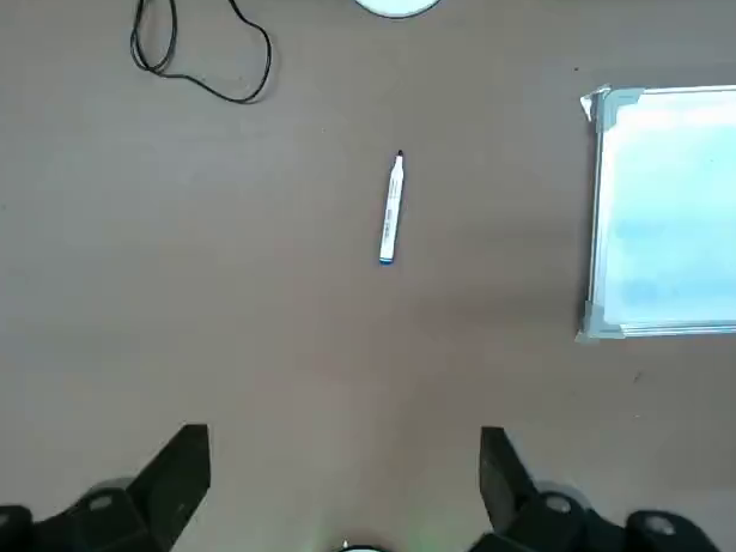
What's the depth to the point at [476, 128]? 55.2 centimetres
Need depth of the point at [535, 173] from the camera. 56.0 centimetres
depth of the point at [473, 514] 64.7 centimetres
